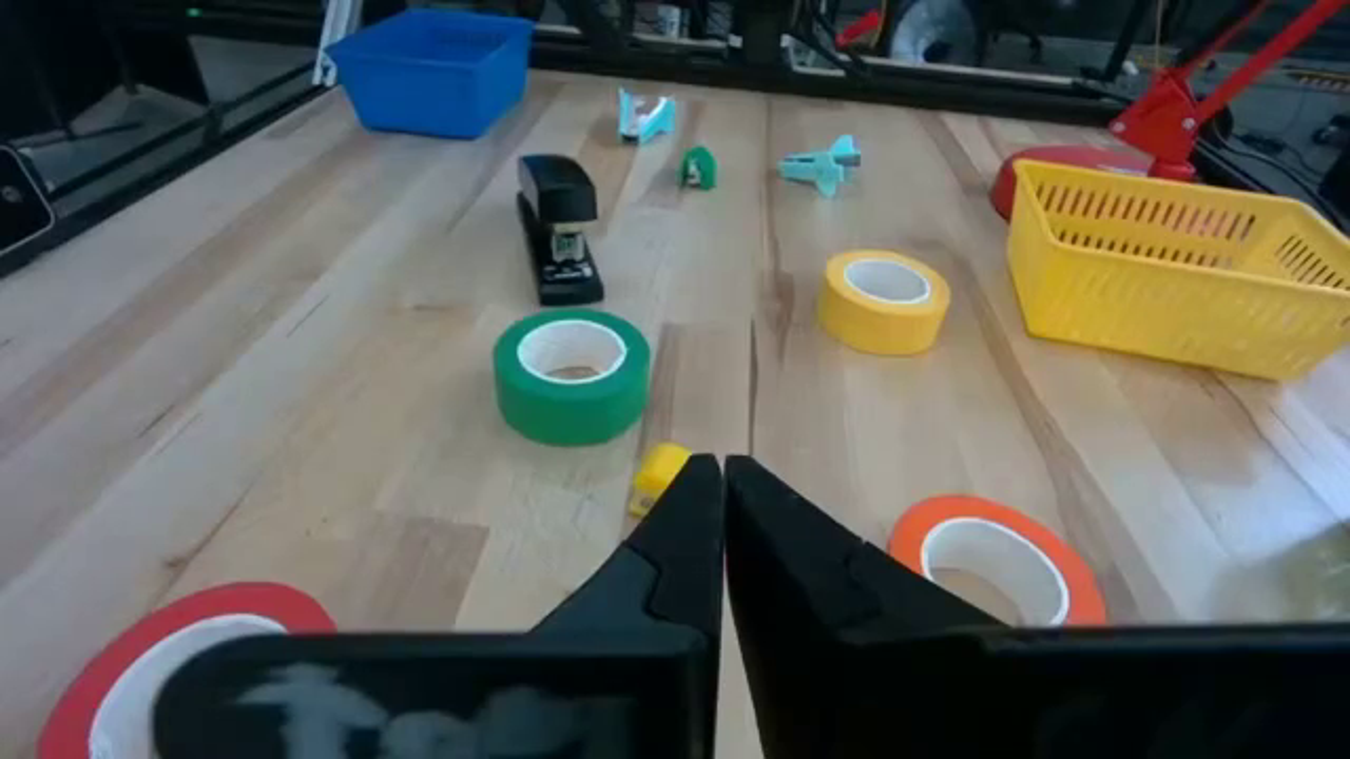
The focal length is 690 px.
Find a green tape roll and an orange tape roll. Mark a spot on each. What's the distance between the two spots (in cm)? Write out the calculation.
Green tape roll: pixel (570, 355), depth ≈ 29.8 cm
Orange tape roll: pixel (962, 534), depth ≈ 22.4 cm
Gap across the image ≈ 15.2 cm
Depth gap = 29.8 - 22.4 = 7.4 cm
Straight-line distance = √(gap across the image² + depth gap²) = √(15.2² + 7.4²) = 16.9 cm
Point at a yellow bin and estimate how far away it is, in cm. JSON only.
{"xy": [1169, 270], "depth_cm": 30.4}
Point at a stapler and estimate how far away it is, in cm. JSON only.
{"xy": [555, 199], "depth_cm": 32.2}
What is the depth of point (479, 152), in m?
0.49
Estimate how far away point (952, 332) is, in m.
0.35
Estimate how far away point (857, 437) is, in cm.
28.3
